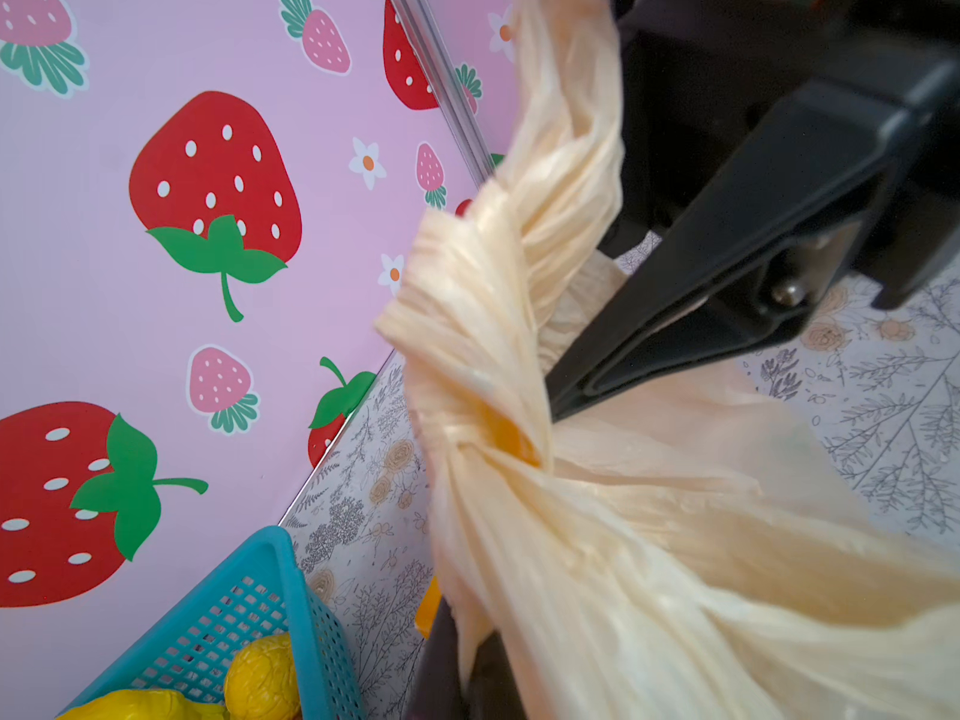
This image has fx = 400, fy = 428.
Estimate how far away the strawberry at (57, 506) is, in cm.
34.3
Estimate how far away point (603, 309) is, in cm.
9.0
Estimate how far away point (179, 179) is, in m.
0.414
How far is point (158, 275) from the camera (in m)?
0.406
